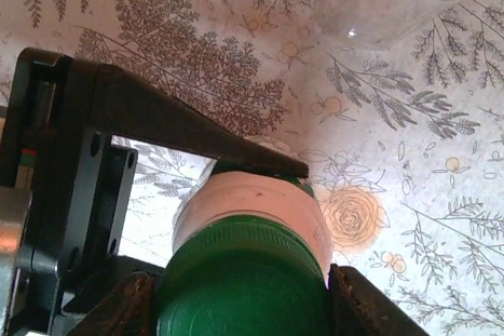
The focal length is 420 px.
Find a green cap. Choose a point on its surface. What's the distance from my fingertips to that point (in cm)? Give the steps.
Where the fingertips would meet: at (241, 290), depth ~ 9.6 cm
Green cap: at (244, 308), depth ~ 8.6 cm
Ahead = object depth - fingertip depth = 8.6 - 9.6 = -1.0 cm
Right of the fingertips ~ 0.0 cm
Down from the fingertips ~ 0.0 cm
Total distance = sqrt(ahead**2 + right**2 + down**2) = sqrt((-1.0)**2 + 0.0**2 + 0.0**2) = 1.0 cm
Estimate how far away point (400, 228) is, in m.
0.28
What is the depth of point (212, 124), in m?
0.14
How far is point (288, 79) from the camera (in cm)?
28.7
